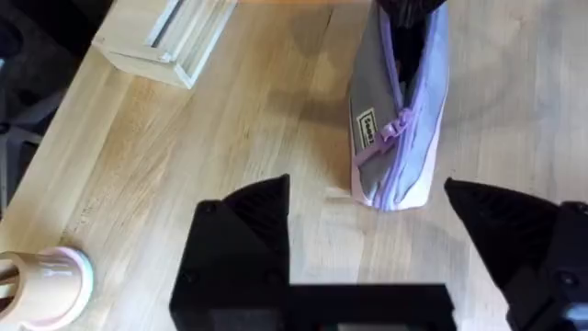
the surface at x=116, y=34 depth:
383 mm
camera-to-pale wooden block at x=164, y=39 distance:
381 mm
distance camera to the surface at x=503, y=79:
352 mm
